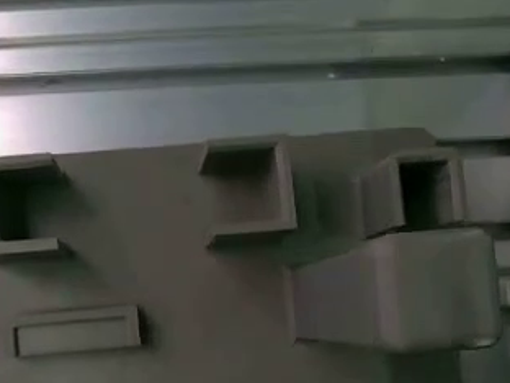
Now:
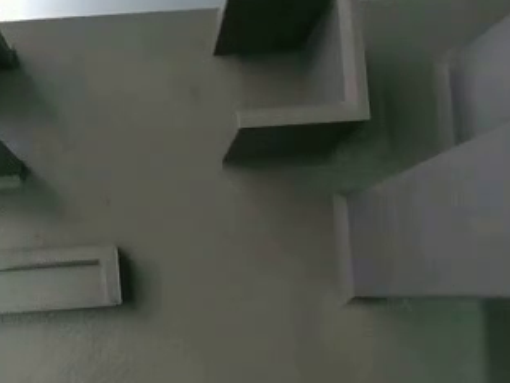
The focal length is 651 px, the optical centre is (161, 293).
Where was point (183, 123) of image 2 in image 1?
[180, 221]
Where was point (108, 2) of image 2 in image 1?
[128, 138]
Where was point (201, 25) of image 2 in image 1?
[192, 155]
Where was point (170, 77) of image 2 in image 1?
[171, 191]
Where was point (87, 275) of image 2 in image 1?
[117, 326]
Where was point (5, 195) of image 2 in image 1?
[60, 271]
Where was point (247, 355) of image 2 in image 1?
[226, 378]
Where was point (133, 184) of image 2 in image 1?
[146, 263]
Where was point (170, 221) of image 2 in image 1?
[172, 288]
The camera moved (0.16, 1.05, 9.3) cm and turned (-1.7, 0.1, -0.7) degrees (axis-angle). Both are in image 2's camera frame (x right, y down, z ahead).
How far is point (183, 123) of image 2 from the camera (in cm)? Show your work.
In image 1: (180, 221)
Lens distortion: small
With the camera's turn undone = (180, 221) rotated by (1.7, -0.1, 0.7) degrees = (180, 202)
Parallax in y = 202 - 123 = 79 px
Pixels from centre = 202 - 293 = -91 px
Depth = (focal length * move down - pixels from centre * move ahead) / parallax = (651 * 1.05 - (-91) * 9.3) / 79 = (683.55 - (-846.3)) / 79 = 1529.85 / 79 = 19.4 cm
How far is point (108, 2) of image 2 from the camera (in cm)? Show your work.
In image 1: (128, 138)
Lens distortion: small
With the camera's turn undone = (128, 138) rotated by (1.7, -0.1, 0.7) degrees = (129, 117)
Parallax in y = 117 - 2 = 115 px
Pixels from centre = 117 - 293 = -176 px
Depth = (focal length * move down - pixels from centre * move ahead) / parallax = (651 * 1.05 - (-176) * 9.3) / 115 = (683.55 - (-1636.8)) / 115 = 2320.35 / 115 = 20.2 cm
